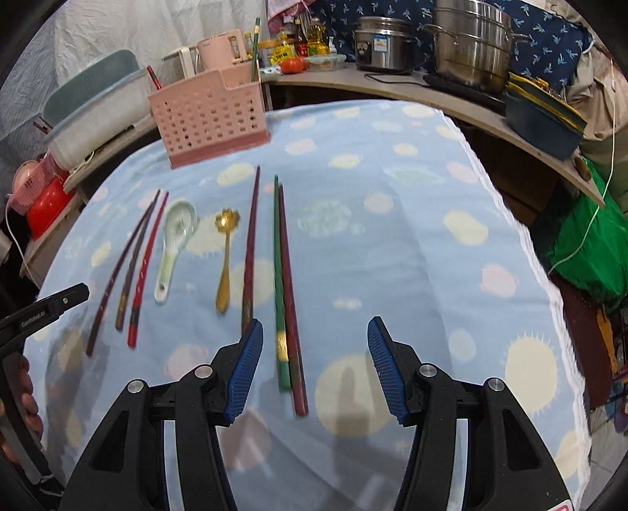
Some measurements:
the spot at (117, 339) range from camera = 6.7 inches
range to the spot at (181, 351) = 6.4 inches
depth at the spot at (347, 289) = 7.1 inches
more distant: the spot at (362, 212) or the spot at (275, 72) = the spot at (275, 72)
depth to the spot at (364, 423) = 4.8 inches
